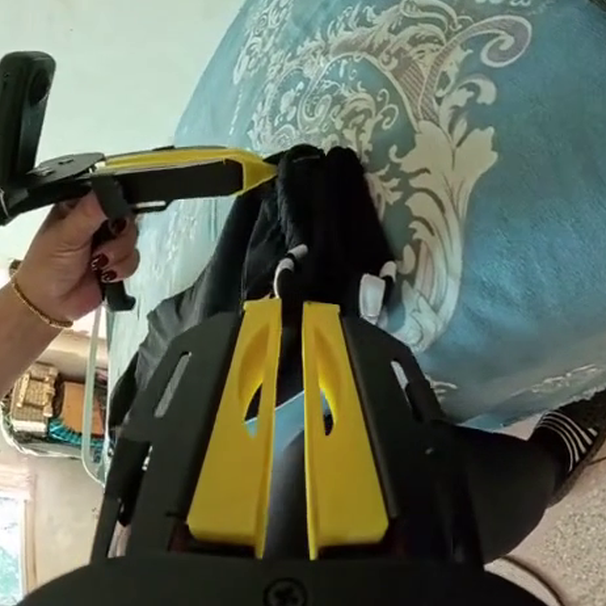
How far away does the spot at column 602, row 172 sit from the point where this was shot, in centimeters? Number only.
16.5
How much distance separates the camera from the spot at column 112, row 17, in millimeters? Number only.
946
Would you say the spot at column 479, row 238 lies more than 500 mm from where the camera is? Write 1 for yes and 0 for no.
0
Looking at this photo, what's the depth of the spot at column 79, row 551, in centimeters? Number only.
317.0
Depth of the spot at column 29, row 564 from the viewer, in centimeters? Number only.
276.2
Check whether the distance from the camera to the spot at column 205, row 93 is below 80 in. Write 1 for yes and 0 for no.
1
